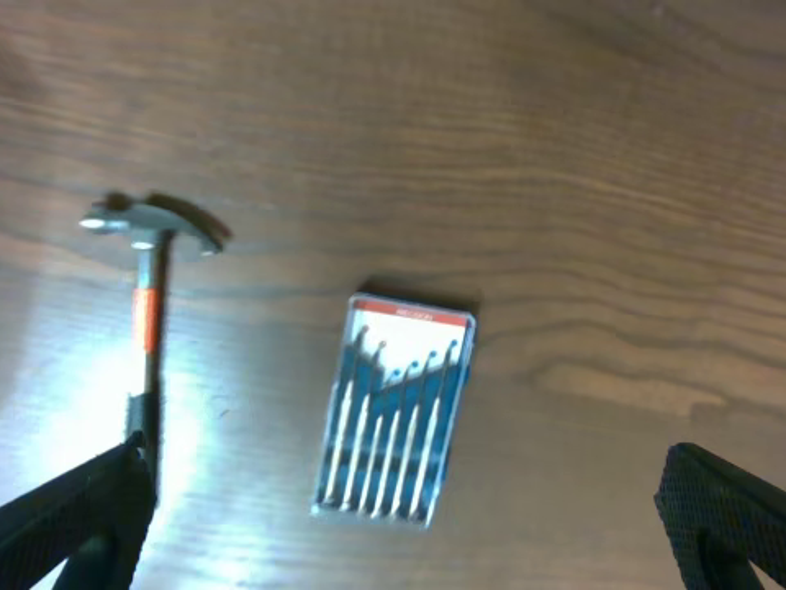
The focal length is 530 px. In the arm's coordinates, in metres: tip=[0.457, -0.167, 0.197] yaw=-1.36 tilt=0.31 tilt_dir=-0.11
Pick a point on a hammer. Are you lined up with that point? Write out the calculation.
Hammer: at (149, 218)
Going straight down, the gripper lands at: (366, 305)
Gap right in the image ≈ -0.112 m
Gap up in the image ≈ 0.047 m
Image right, in the arm's axes = (cos(yaw), sin(yaw)) = (cos(-1.36), sin(-1.36)) = (0.209, -0.978)
Image up, in the arm's axes = (-sin(yaw), cos(yaw)) = (0.978, 0.209)
Move = gap right · image right + gap up · image up = -0.112 · (0.209, -0.978) + 0.047 · (0.978, 0.209) = (0.023, 0.119) m
New position = tip + move = (0.457, -0.167) + (0.023, 0.119) = (0.480, -0.048) m
Distance to move = √(0.023² + 0.119²) = 0.121 m
Lined up (within 0.02 m)? 0.121 ≥ 0.02, so no
